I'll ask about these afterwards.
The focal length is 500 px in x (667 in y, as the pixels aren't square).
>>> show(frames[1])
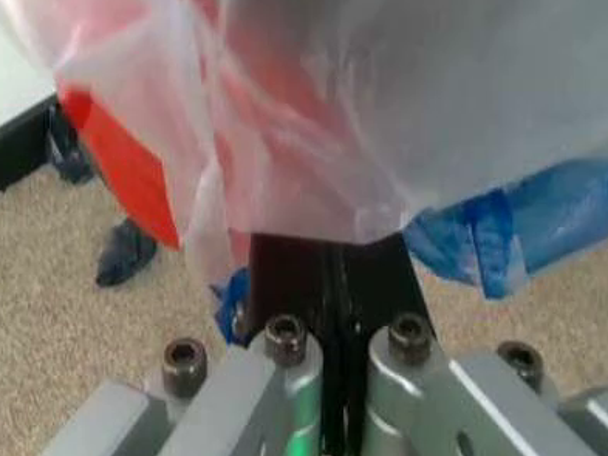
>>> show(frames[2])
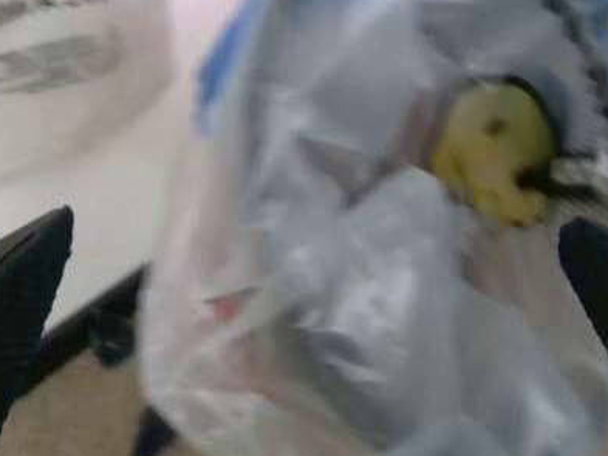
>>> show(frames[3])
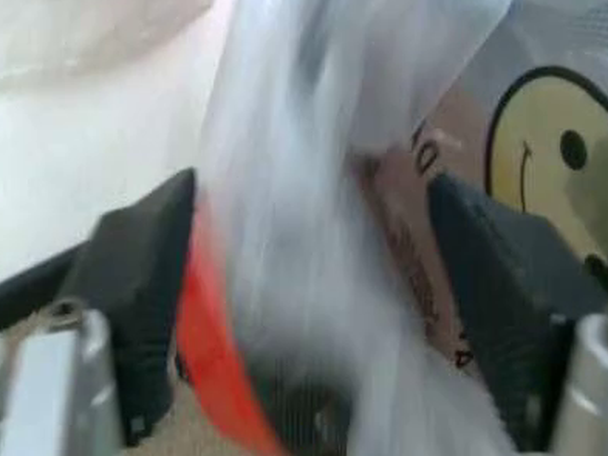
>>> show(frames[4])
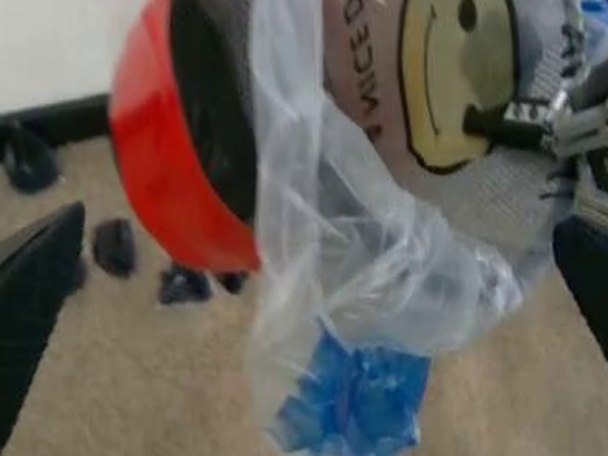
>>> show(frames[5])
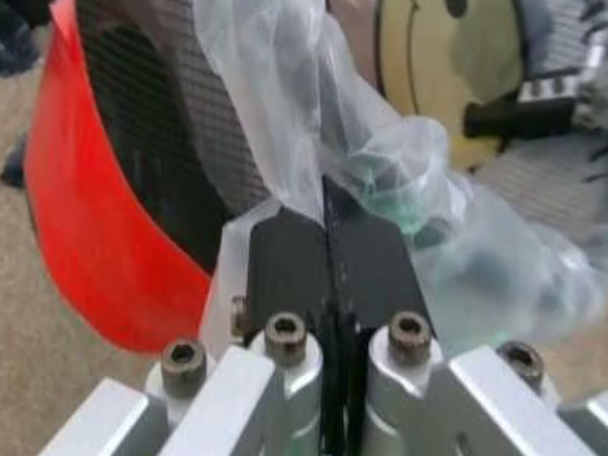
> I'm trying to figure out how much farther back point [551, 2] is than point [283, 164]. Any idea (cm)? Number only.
13.4
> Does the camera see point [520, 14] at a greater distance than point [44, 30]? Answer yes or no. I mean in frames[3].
no
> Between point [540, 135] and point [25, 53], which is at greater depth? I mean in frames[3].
point [25, 53]
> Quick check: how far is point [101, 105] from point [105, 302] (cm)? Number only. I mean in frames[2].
20.7
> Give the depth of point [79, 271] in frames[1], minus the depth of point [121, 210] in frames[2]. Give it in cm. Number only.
-12.5
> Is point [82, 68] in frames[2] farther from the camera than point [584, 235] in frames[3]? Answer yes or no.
yes
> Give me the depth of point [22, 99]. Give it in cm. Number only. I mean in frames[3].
39.1
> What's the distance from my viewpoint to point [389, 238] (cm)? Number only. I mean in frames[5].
11.5
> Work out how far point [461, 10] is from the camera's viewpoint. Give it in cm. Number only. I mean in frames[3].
21.7
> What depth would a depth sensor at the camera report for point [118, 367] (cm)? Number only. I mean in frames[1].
40.6
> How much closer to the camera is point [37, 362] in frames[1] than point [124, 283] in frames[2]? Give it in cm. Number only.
21.7
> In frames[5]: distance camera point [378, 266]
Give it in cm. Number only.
10.9
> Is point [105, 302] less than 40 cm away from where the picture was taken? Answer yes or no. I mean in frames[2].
no
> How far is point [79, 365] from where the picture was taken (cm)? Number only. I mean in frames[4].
47.7
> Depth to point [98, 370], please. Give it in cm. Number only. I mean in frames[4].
48.2
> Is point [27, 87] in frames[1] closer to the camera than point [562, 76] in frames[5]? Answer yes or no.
no
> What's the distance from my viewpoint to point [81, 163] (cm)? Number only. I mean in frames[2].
50.0
